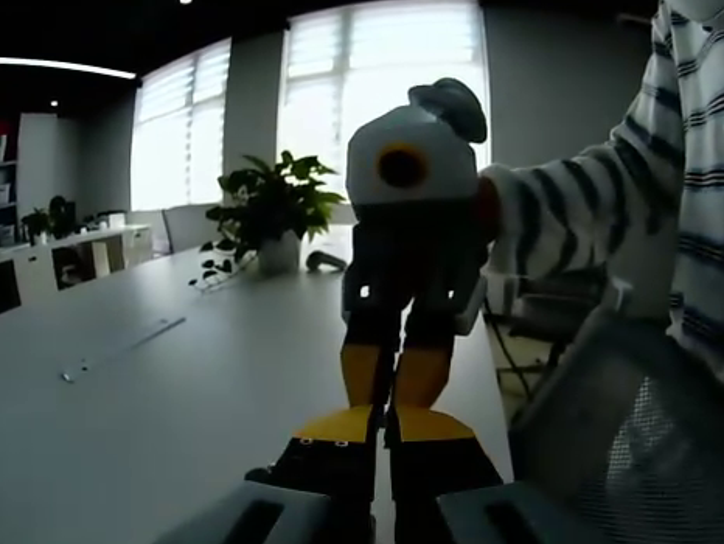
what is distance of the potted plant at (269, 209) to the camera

0.897 m.

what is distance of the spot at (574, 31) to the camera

1.712 m.

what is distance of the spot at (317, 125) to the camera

2.571 m.

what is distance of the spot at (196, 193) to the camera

3.162 m.

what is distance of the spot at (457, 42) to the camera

2.073 m.

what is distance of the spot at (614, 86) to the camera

1.724 m.

